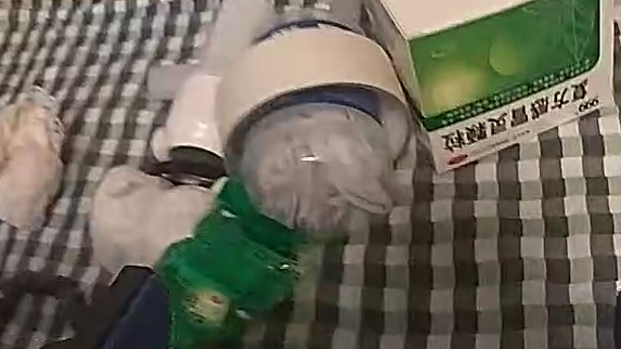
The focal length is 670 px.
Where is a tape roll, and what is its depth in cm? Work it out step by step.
Pixel: (289, 62)
Edges: (218, 89), (397, 78)
Size in the image = √((397 - 218)² + (89 - 78)²) = 179 px
Actual size ≈ 7.2 cm
Distance = focal length × actual size / size in the image = 670 × 7.2 / 179 = 26.9 cm
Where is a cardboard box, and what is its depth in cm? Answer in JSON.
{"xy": [489, 9], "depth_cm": 24.6}
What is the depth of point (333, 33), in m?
0.26
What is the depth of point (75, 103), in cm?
37.4
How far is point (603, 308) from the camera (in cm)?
23.4
